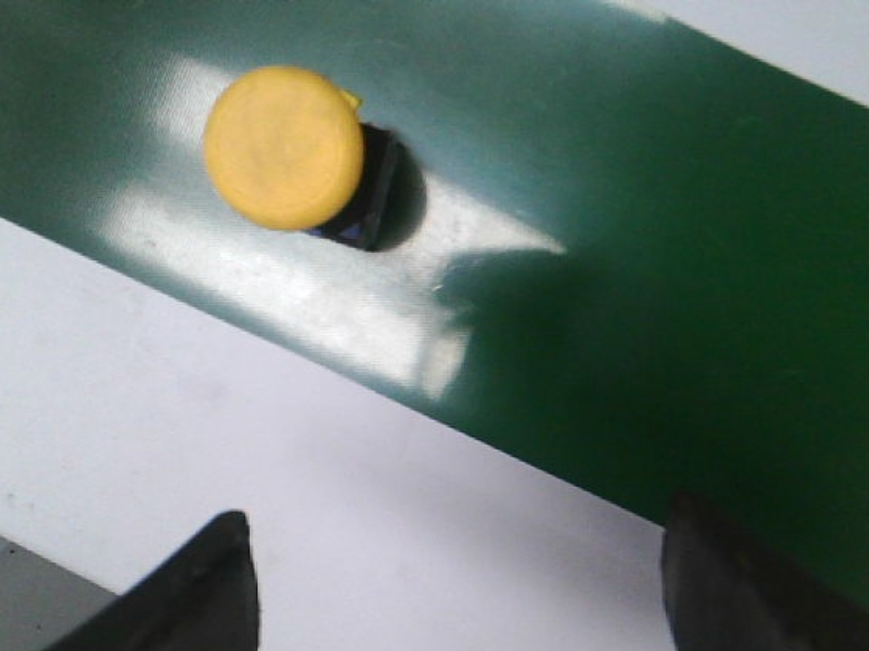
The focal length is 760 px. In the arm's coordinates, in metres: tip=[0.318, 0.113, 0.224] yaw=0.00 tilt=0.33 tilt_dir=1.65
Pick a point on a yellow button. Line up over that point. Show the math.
Yellow button: at (281, 130)
Where the gripper would land: (478, 436)
Gap right in the image ≈ -0.041 m
Gap up in the image ≈ 0.081 m
Image right, in the arm's axes = (cos(yaw), sin(yaw)) = (cos(0.00), sin(0.00)) = (1.000, 0.000)
Image up, in the arm's axes = (-sin(yaw), cos(yaw)) = (0.000, 1.000)
Move = gap right * image right + gap up * image up = -0.041 * (1.000, 0.000) + 0.081 * (0.000, 1.000) = (-0.041, 0.081) m
Target = tip + move = (0.318, 0.113) + (-0.041, 0.081) = (0.277, 0.194) m
Length of the move = sqrt((-0.041)^2 + 0.081^2) = 0.091 m
Lined up before the move (within 0.02 m)? 0.091 >= 0.02, so no
